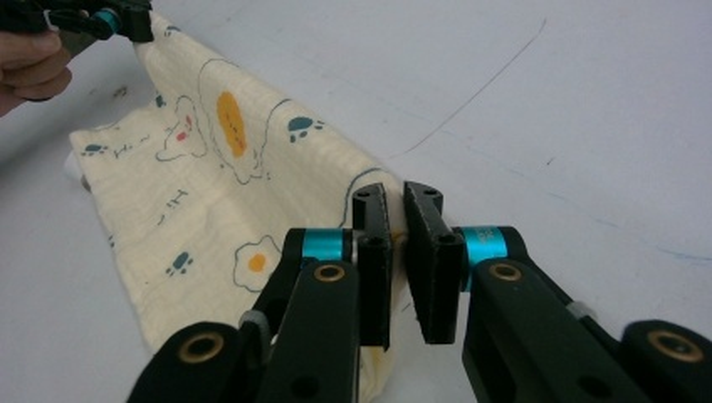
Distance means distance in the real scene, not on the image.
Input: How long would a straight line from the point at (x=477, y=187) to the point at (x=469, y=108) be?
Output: approximately 50 mm
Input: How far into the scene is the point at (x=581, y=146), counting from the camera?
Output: approximately 157 mm
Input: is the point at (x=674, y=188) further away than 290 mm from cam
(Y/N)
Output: N
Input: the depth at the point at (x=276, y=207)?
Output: approximately 184 mm
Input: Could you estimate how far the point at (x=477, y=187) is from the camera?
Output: approximately 163 mm
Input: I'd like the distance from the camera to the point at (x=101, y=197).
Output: approximately 243 mm
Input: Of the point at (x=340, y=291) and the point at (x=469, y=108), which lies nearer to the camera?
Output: the point at (x=340, y=291)
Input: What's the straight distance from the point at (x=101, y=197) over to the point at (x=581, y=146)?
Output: approximately 282 mm
